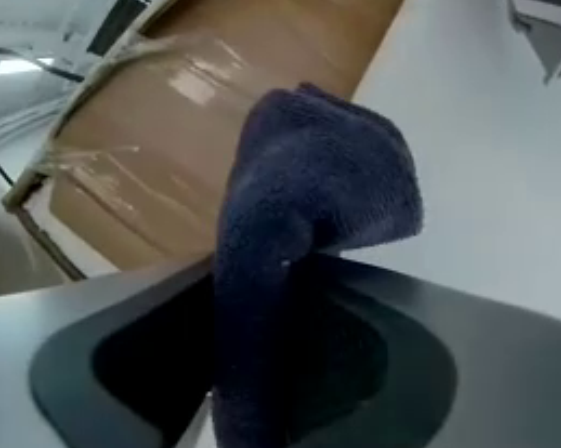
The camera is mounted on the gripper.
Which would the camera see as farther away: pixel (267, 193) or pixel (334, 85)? Measured from the camera, the farther of pixel (267, 193) and pixel (334, 85) is pixel (334, 85).
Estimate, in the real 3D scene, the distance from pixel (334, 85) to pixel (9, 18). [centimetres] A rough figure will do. The segment joining pixel (334, 85) and pixel (9, 18) has a length of 426 cm.
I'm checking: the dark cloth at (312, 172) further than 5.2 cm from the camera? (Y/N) Y
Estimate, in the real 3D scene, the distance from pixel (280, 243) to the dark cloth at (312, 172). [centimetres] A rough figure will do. Taking depth into account, pixel (280, 243) and the dark cloth at (312, 172) are 2 cm apart.
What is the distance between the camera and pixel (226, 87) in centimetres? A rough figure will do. Pixel (226, 87) appears at a camera distance of 19 cm.
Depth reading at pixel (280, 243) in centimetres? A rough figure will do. From where the picture was taken, pixel (280, 243) is about 9 cm away.
